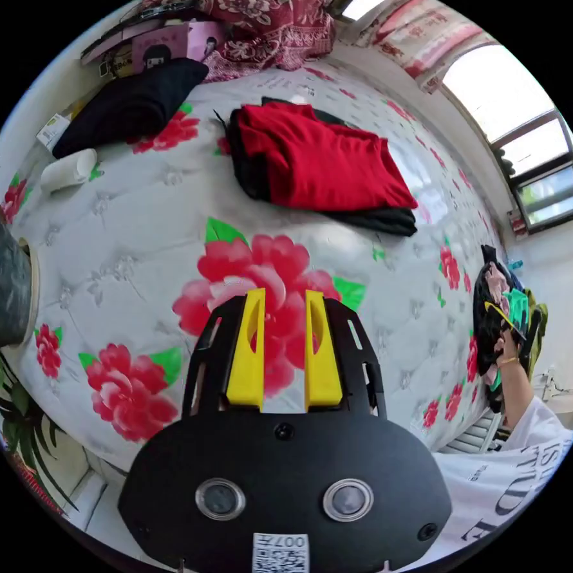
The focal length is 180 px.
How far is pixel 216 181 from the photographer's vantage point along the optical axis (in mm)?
233

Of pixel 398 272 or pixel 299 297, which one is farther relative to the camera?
pixel 398 272

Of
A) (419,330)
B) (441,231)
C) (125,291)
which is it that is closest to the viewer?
(125,291)

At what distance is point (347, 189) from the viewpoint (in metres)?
0.259

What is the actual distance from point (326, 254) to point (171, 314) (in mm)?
227

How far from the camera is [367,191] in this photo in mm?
275

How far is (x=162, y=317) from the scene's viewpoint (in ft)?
0.607

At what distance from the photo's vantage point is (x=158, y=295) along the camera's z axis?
187 mm

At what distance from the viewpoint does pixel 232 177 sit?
0.241 m

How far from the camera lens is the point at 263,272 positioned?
23.1 centimetres

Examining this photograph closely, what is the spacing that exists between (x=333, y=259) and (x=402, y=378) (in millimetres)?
269

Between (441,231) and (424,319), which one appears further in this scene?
(441,231)

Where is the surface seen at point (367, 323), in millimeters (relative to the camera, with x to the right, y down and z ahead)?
(130, 59, 271)

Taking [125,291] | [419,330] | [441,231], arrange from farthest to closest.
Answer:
[441,231], [419,330], [125,291]

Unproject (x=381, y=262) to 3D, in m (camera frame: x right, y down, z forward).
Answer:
(0.174, -0.045, 0.305)

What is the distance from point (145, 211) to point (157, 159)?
0.351 feet

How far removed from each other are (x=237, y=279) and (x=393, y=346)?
288 mm

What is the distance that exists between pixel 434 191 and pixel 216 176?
75.0 centimetres

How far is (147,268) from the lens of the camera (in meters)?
0.187

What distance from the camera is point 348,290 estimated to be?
269mm

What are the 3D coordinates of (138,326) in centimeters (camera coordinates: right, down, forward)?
(-18.0, 4.8, 17.3)

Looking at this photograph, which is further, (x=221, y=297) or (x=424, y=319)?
(x=424, y=319)

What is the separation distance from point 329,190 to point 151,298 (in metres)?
0.280
